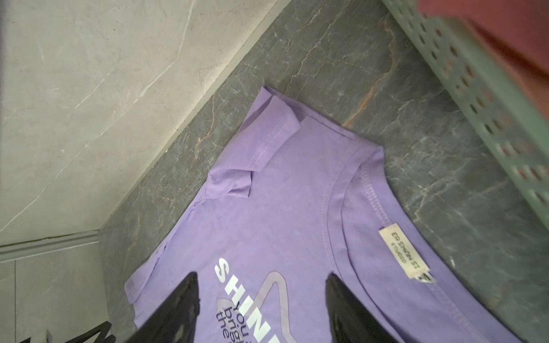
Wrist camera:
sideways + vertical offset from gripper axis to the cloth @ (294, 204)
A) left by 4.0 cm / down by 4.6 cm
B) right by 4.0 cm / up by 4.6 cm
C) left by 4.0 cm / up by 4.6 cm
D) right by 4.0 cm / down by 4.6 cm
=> D)
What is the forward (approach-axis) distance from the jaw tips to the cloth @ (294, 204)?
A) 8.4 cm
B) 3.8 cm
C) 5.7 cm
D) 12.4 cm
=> D)
